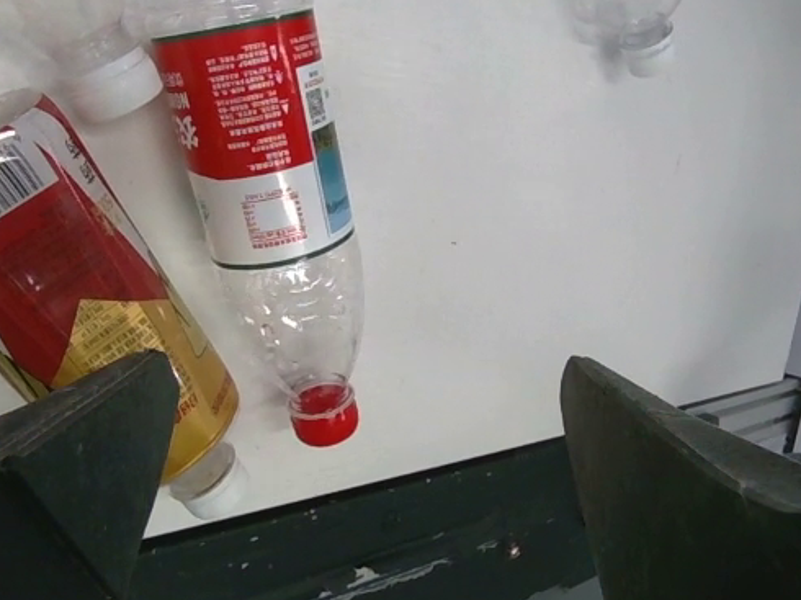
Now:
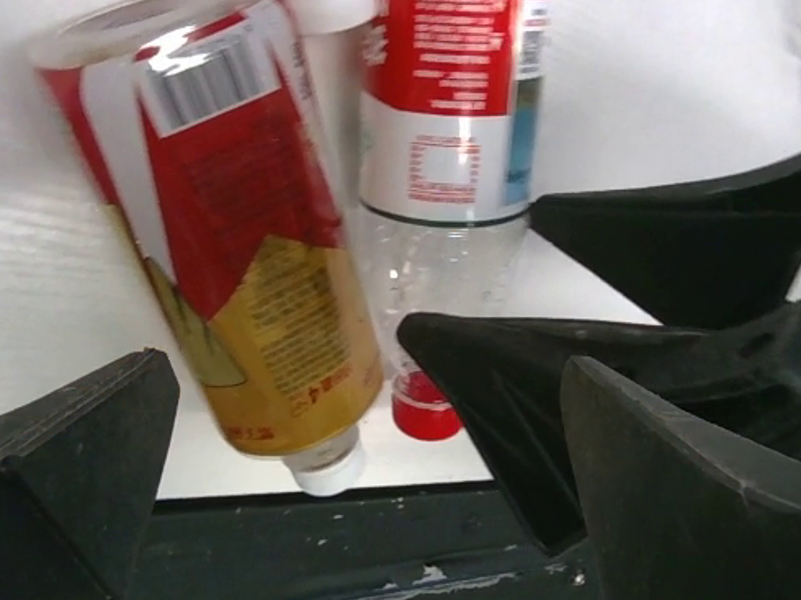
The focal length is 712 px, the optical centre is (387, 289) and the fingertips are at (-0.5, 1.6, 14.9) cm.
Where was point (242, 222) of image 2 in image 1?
[55, 294]
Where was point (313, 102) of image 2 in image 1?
[99, 183]
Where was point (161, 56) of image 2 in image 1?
out of view
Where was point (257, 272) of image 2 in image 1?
[81, 333]
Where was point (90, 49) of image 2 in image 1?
out of view
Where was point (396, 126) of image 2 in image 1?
[225, 193]
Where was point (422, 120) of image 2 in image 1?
[245, 183]
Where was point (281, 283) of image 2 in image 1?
[107, 338]
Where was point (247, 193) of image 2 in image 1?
[52, 270]
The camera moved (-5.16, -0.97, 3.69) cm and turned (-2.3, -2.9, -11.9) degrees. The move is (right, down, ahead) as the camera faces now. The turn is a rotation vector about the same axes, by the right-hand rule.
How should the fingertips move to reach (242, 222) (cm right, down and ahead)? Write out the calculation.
Match in image 1: (55, 294)
Lens distortion: small
Corrected for the turn = (55, 294) rotated by (2.3, 2.9, 11.9) degrees = (106, 202)
Parallax in x = 106 - 242 = -136 px
Pixels from centre = 106 - 387 = -281 px
Depth = (focal length × move right - pixels from centre × move ahead) / parallax = (712 × (-5.16) - (-281) × 3.69) / (-136) = (-3673.92 - (-1036.89)) / (-136) = -2637.03 / (-136) = 19.4 cm
Right of the camera = (x - centre x) × depth / focal length = (242 - 387) × 19.4 / 712 = -4.0 cm
Down from the camera = (y - centre y) × depth / focal length = (222 - 289) × 19.4 / 712 = -1.8 cm
From the fingertips = (right, down, depth) - fingertips = (-4.0, -1.8, 19.4) - (-0.5, 1.6, 14.9) = (-3.5, -3.4, 4.5) cm
Between the fingers? no
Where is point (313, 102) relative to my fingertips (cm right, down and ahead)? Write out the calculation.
Match in image 1: (99, 183)
Lens distortion: small
Corrected for the turn = (99, 183) rotated by (2.3, 2.9, 11.9) degrees = (168, 103)
Parallax in x = 168 - 313 = -145 px
Pixels from centre = 168 - 387 = -219 px
Depth = (focal length × move right - pixels from centre × move ahead) / parallax = (712 × (-5.16) - (-219) × 3.69) / (-145) = (-3673.92 - (-808.11)) / (-145) = -2865.81 / (-145) = 19.8 cm
Right of the camera = (x - centre x) × depth / focal length = (313 - 387) × 19.8 / 712 = -2.1 cm
Down from the camera = (y - centre y) × depth / focal length = (102 - 289) × 19.8 / 712 = -5.2 cm
From the fingertips = (right, down, depth) - fingertips = (-2.1, -5.2, 19.8) - (-0.5, 1.6, 14.9) = (-1.6, -6.8, 4.9) cm
Between the fingers? no
